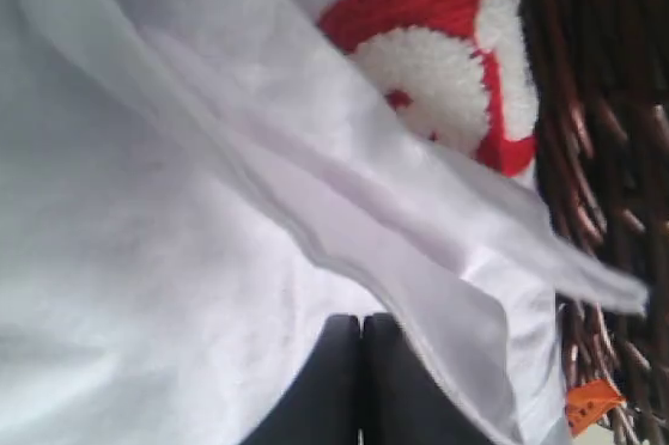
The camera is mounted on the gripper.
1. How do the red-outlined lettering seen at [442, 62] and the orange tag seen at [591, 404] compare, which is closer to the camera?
The red-outlined lettering.
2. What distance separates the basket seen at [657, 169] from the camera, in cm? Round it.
18 centimetres.
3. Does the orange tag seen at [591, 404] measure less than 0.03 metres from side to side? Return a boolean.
True
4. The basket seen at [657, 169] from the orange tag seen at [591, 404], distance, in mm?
110 millimetres.
